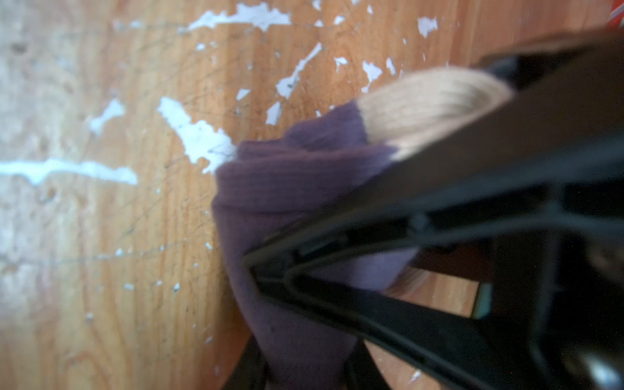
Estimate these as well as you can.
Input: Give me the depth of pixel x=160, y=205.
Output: Looking through the camera, pixel x=160, y=205 is about 7.3 cm away.
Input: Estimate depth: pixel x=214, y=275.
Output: Looking through the camera, pixel x=214, y=275 is about 8.6 cm away.
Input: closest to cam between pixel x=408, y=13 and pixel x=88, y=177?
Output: Of pixel x=408, y=13 and pixel x=88, y=177, nearest the camera position is pixel x=88, y=177.
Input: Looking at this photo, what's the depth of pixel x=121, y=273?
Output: The image puts pixel x=121, y=273 at a depth of 7.1 cm.
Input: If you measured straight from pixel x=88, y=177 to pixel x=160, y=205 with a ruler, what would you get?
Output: distance from pixel x=88, y=177 to pixel x=160, y=205 is roughly 1.9 cm
